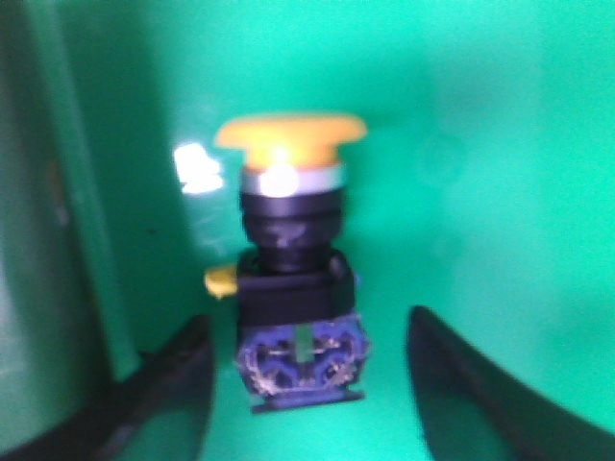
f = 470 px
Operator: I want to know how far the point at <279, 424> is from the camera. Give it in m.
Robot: 0.157 m
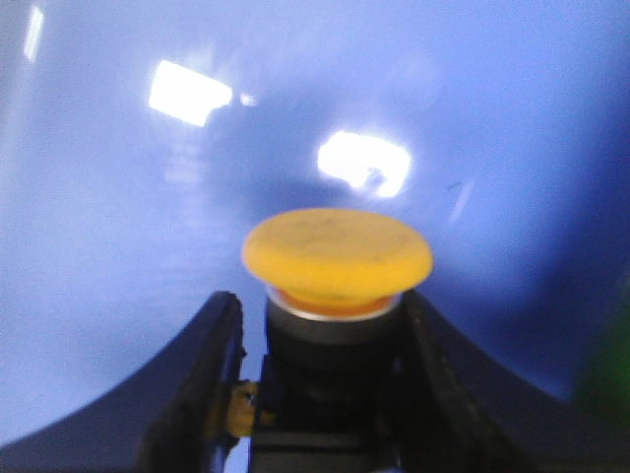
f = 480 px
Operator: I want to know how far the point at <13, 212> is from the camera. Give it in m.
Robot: 0.148 m
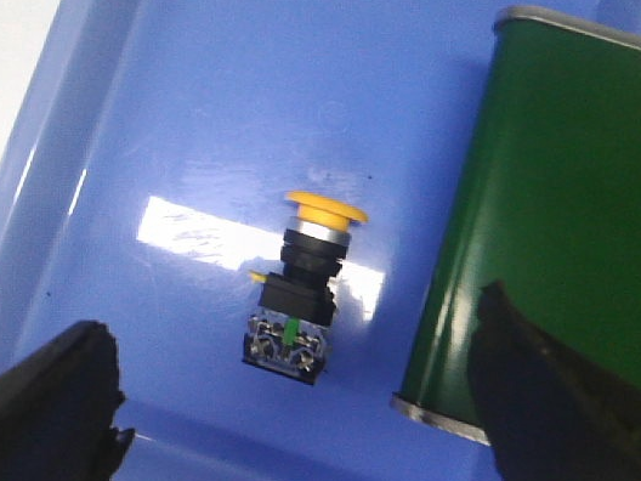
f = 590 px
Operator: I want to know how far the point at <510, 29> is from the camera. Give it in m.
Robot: 0.235 m
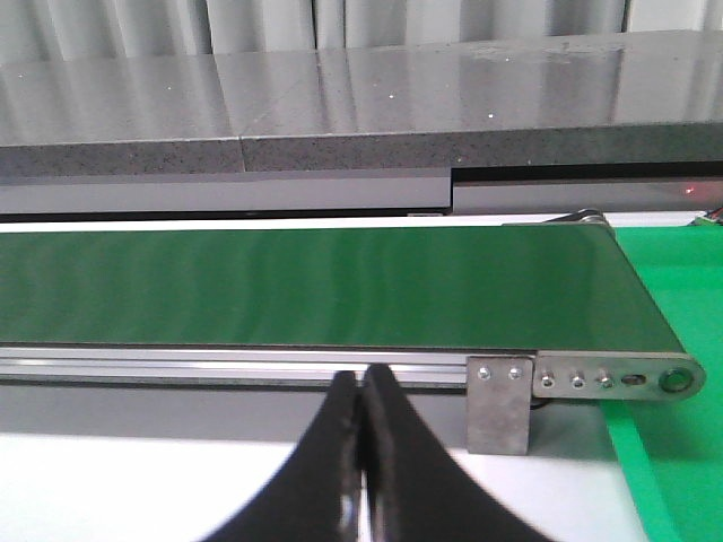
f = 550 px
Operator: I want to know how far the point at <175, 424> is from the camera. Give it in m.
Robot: 0.360 m
